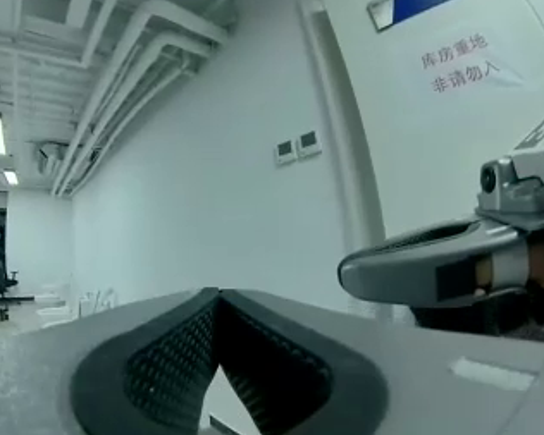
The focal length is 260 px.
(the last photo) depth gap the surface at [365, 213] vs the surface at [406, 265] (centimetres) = 67.6
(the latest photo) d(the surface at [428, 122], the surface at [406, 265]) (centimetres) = 65.1
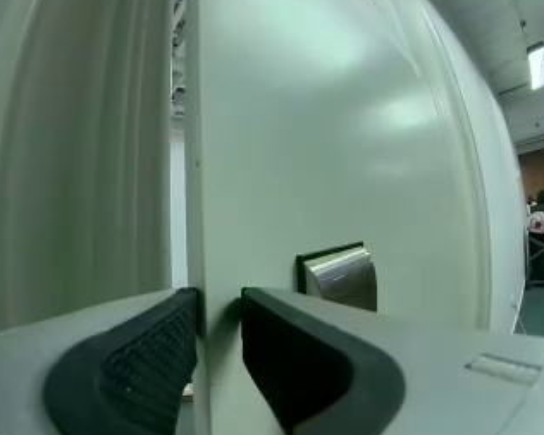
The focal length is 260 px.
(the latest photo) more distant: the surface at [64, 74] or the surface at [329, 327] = surface at [64, 74]
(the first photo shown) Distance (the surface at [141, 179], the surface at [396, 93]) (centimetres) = 184.2
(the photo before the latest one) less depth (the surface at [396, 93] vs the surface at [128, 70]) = surface at [396, 93]
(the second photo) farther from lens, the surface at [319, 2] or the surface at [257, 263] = surface at [319, 2]
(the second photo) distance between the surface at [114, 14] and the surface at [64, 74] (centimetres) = 6.1
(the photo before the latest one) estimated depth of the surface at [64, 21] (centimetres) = 88.3
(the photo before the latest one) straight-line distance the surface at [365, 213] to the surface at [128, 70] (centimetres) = 153.4
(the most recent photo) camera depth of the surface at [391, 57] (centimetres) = 28.1
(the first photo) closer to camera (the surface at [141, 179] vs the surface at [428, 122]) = surface at [428, 122]
